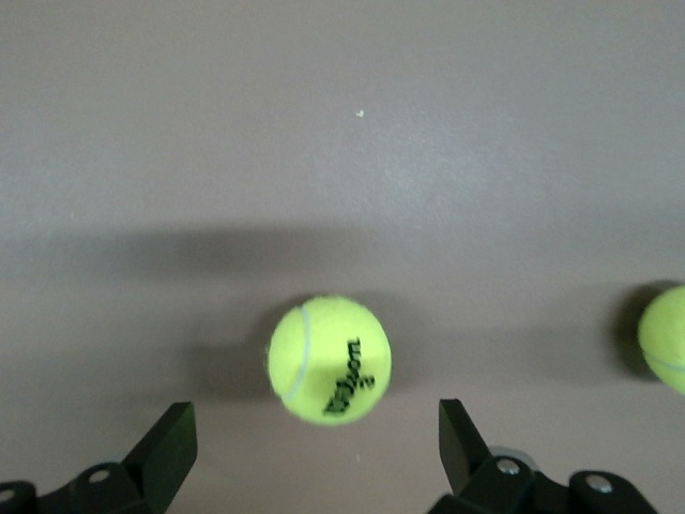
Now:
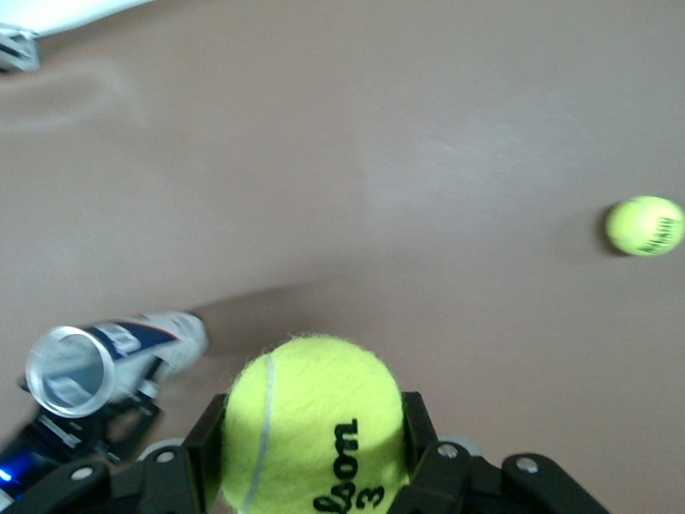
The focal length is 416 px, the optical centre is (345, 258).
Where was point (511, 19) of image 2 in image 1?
out of view
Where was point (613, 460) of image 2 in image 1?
out of view
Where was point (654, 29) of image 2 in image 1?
out of view
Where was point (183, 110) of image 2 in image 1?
out of view
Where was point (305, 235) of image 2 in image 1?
[24, 244]
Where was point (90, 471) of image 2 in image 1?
on the gripper
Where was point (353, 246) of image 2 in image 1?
[127, 286]
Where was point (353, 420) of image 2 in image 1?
moved
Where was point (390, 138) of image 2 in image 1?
[234, 70]
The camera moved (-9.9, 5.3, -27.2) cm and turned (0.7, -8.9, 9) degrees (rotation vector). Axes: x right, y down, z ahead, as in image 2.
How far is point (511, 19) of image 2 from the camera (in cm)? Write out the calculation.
Match in image 1: out of view, so can't triangulate
Estimated depth ≈ 49.1 cm
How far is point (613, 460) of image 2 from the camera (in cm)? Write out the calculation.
Match in image 1: out of view, so can't triangulate
Estimated depth ≈ 53.4 cm
